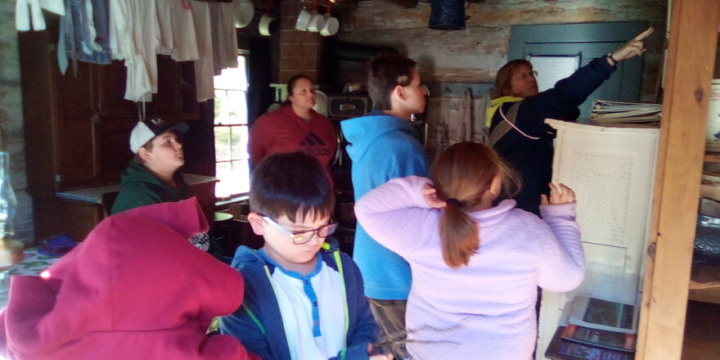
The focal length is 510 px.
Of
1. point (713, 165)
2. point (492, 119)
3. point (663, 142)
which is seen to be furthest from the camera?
point (492, 119)

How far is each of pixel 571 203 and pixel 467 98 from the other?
2.86 meters

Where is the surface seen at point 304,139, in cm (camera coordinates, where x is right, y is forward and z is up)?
(-38, 353, 28)

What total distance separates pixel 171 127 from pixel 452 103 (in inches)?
100

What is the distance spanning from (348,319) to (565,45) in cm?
332

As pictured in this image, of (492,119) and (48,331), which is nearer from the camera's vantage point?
(48,331)

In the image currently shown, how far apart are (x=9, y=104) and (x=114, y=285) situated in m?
2.89

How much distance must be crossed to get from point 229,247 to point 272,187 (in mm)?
3246

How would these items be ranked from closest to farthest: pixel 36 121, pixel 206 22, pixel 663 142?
1. pixel 663 142
2. pixel 36 121
3. pixel 206 22

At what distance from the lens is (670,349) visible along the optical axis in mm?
1351

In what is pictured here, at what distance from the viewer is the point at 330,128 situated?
377 cm

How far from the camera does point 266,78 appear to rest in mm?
4926

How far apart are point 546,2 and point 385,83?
101 inches

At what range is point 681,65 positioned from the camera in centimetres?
125

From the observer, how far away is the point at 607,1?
12.0 ft

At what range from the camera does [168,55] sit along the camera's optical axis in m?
3.71

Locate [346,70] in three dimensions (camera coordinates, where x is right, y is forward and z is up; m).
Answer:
(-0.13, 4.76, 1.02)

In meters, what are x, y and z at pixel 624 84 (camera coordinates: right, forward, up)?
(1.87, 3.62, 0.67)

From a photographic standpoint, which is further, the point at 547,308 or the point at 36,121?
the point at 36,121

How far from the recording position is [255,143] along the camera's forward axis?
140 inches

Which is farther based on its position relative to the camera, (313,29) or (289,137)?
(313,29)

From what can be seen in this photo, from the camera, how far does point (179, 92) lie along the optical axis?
12.8 feet

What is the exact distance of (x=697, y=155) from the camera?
1.25 metres
